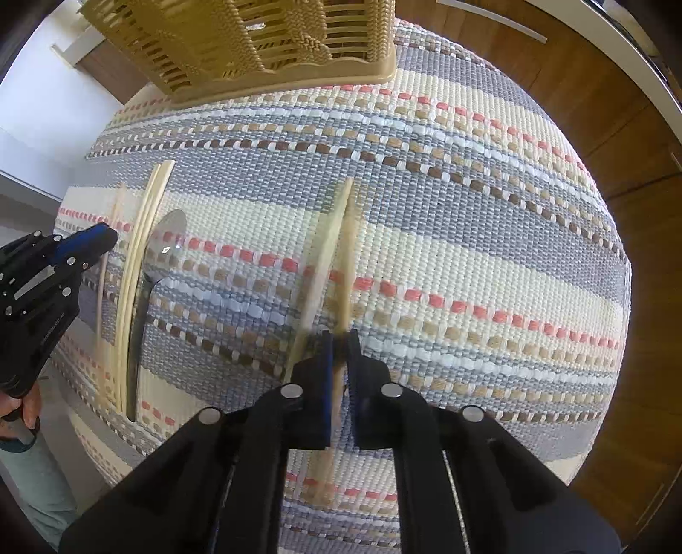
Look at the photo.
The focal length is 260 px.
camera range to the chopstick at <348, 255> - 13.1 cm
farthest of the spot at <305, 180> and the spot at <321, 375> - The spot at <305, 180>
estimated depth of the spot at <260, 413> - 6.3 cm
distance between the spot at <297, 105> and the chopstick at <348, 255> - 10.6 cm
the spot at <297, 105> z distance from camera - 14.3 cm
Euclidean the spot at <305, 180>–the spot at <175, 336> - 12.2 cm
estimated depth of the spot at <233, 84> - 13.5 cm
